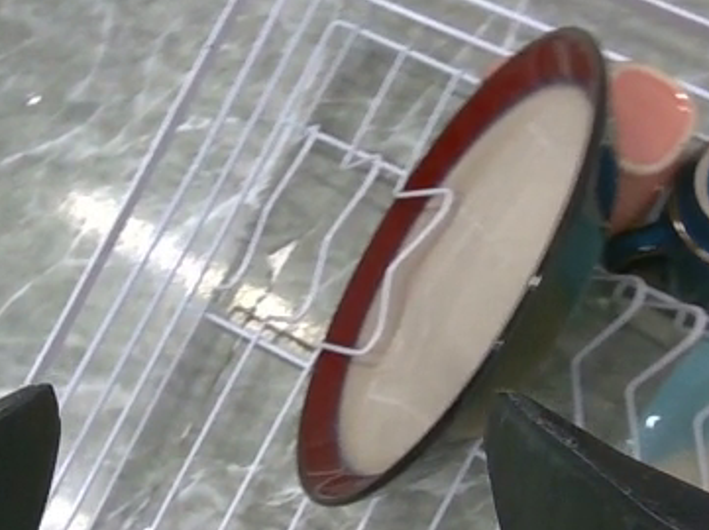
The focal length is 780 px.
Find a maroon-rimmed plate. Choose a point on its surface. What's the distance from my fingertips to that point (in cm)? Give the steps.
Where the fingertips would meet: pixel (266, 406), depth ≈ 14.9 cm
Maroon-rimmed plate: pixel (482, 187), depth ≈ 33.3 cm
Ahead = object depth - fingertip depth = 33.3 - 14.9 = 18.4 cm
Right of the fingertips ≈ 8.6 cm
Down from the fingertips ≈ -7.1 cm
Distance = √(ahead² + right² + down²) = √(18.4² + 8.6² + (-7.1)²) = 21.5 cm
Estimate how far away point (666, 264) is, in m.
0.35
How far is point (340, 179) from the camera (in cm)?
42.5
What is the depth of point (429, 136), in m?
0.42
